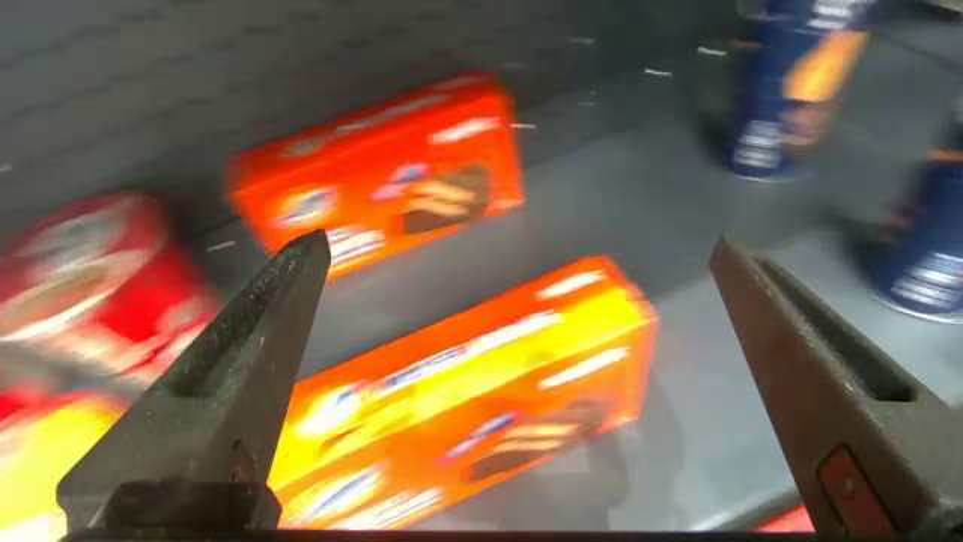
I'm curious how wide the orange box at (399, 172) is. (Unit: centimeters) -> around 10.4 centimeters
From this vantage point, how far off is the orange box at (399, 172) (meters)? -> around 0.328 meters
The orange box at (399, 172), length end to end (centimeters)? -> around 18.2 centimeters
